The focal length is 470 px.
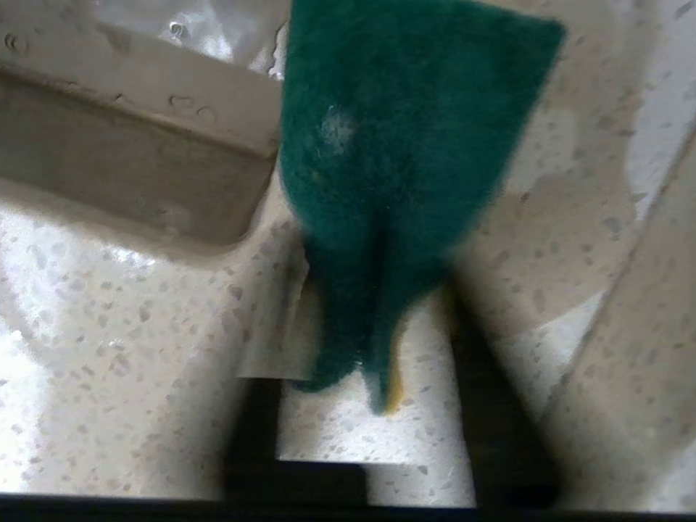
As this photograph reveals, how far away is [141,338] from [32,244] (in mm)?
41

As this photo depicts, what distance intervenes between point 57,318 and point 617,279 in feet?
0.545

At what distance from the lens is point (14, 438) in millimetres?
143

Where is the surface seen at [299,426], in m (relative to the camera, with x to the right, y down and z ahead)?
(-0.015, 0.052, 0.147)

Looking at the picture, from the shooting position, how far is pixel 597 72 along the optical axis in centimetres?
12.9

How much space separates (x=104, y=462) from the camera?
14.7cm

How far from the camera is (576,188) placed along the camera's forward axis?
0.445ft

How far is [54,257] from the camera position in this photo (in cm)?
12.9

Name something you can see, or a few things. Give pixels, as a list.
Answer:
- sponge [407,145]

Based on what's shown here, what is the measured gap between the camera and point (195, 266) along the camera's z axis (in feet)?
0.435

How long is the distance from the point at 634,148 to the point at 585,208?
2.1 cm

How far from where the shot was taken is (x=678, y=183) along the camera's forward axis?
0.134 m

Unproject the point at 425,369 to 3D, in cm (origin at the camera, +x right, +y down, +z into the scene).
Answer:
(2.3, 3.3, 14.3)

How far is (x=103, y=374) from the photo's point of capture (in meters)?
0.139

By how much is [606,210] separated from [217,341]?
0.395 ft
